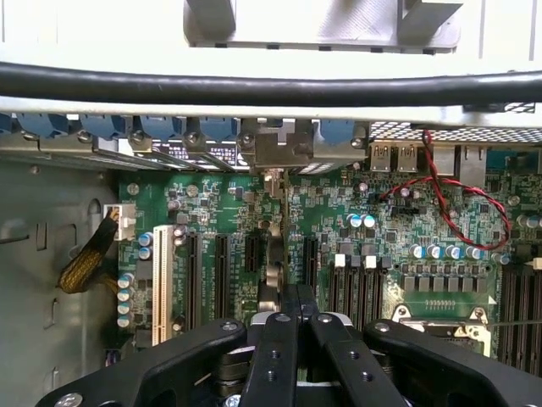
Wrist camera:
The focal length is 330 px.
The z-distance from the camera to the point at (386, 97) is 7.9 centimetres.
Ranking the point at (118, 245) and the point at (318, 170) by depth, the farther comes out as the point at (118, 245).
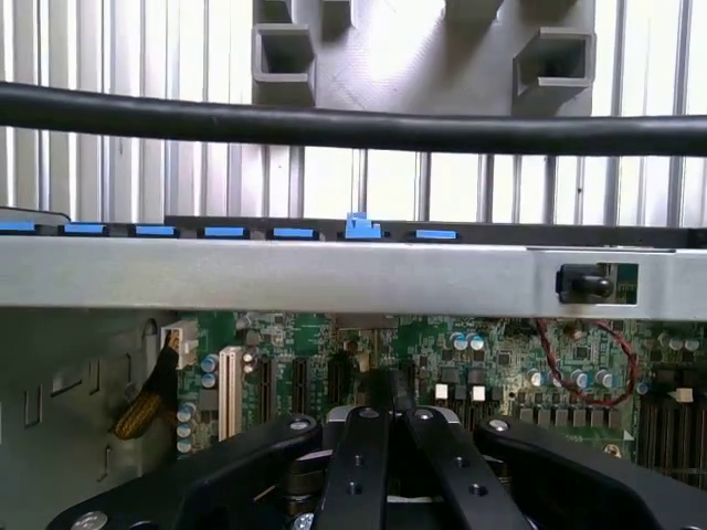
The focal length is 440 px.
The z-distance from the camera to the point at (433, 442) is 9.8 centimetres.
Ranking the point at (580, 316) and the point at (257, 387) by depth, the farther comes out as the point at (257, 387).
